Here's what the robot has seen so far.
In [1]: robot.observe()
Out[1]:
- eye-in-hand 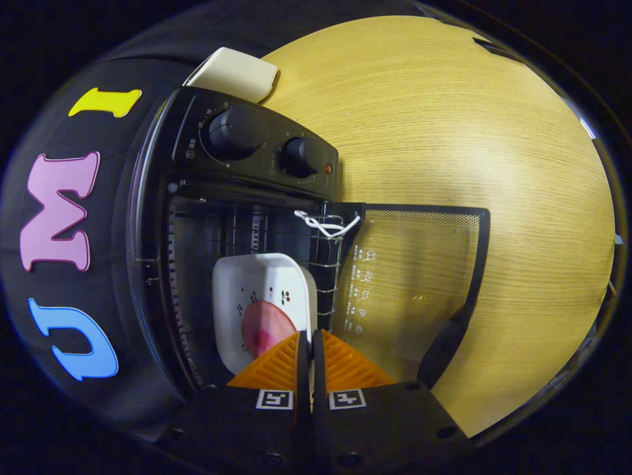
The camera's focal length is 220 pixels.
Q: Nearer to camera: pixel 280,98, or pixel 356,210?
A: pixel 356,210
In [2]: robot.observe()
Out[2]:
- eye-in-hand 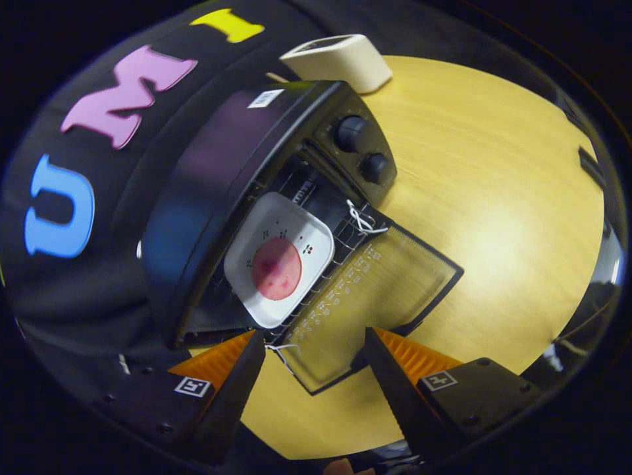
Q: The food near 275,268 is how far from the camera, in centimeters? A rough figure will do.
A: 26
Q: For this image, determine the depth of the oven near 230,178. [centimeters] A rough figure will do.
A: 15
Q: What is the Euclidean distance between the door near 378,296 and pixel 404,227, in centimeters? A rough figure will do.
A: 11
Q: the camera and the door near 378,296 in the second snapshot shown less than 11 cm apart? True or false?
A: False
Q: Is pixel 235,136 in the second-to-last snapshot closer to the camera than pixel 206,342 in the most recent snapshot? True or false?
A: True
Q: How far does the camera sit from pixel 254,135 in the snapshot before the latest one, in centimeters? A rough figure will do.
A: 11
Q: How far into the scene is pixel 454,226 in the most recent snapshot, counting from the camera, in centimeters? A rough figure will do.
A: 24
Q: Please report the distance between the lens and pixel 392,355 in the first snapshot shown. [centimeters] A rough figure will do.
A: 20
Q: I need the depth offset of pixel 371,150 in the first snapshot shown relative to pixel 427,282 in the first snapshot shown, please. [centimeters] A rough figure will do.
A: 4
